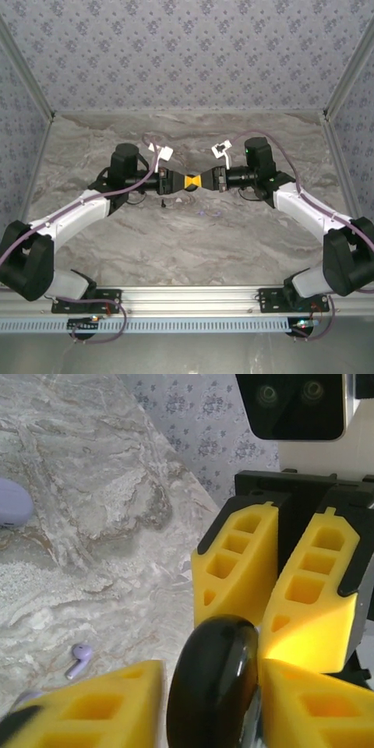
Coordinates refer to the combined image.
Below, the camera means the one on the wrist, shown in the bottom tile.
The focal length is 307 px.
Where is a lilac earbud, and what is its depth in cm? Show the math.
Position in the image: (80, 660)
Edge pixels: (75, 677), (84, 643)
Size in pixels = sqrt((84 - 75)^2 + (677 - 643)^2) = 35 px
True size ≈ 3.1 cm
Distance from the camera = focal length * true size / size in pixels = 307 * 3.1 / 35 = 27.2 cm
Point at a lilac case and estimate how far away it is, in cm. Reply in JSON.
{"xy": [3, 501], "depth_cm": 28.4}
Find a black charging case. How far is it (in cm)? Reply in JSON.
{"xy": [215, 686], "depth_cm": 7.5}
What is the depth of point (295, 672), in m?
0.08
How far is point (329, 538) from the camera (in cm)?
11.7
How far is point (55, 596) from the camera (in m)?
0.30
